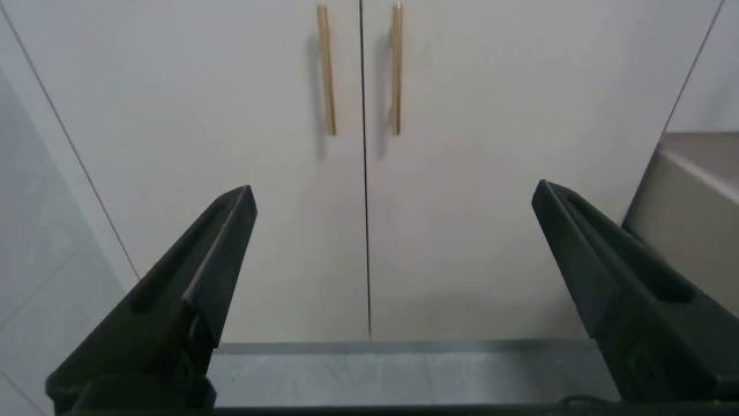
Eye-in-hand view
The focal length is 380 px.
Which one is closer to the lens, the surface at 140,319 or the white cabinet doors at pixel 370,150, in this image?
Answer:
surface at 140,319
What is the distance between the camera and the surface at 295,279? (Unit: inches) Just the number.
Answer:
25.6
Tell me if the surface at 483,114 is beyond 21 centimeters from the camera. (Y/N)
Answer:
Y
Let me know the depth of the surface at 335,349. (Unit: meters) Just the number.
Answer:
0.812
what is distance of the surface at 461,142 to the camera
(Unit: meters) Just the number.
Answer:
0.508
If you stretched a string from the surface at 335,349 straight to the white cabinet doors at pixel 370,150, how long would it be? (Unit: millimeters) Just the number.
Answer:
493
